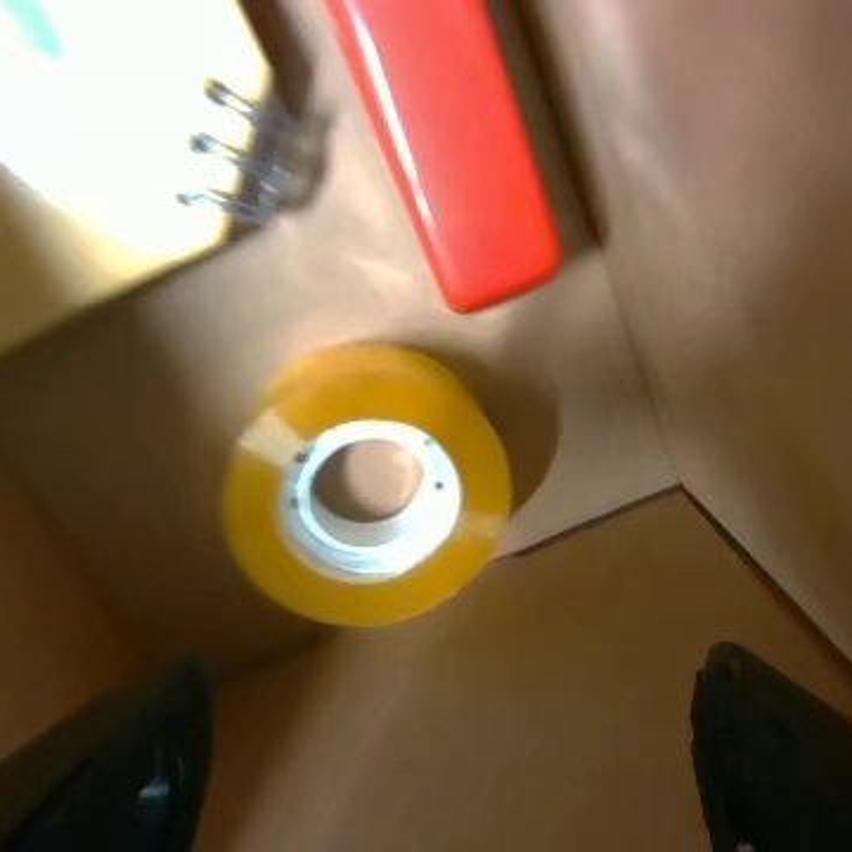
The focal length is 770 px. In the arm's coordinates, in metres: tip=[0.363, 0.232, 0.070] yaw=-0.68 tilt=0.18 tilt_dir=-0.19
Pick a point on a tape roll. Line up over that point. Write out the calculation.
Tape roll: pixel (351, 571)
Going straight down, the gripper lands at: (389, 468)
Offset right in the picture ≈ -0.009 m
Offset up in the picture ≈ -0.018 m
Picture right, in the arm's axes = (cos(yaw), sin(yaw)) = (cos(-0.68), sin(-0.68)) = (0.778, -0.629)
Picture up, in the arm's axes = (-sin(yaw), cos(yaw)) = (0.629, 0.778)
Move = offset right · picture right + offset up · picture up = -0.009 · (0.778, -0.629) + (-0.018) · (0.629, 0.778) = (-0.018, -0.008) m
New position = tip + move = (0.363, 0.232) + (-0.018, -0.008) = (0.345, 0.224) m
Length of the move = √((-0.018)² + (-0.008)²) = 0.01970 m
Lined up before the move (within 0.02 m)? 0.01970 < 0.02, so yes
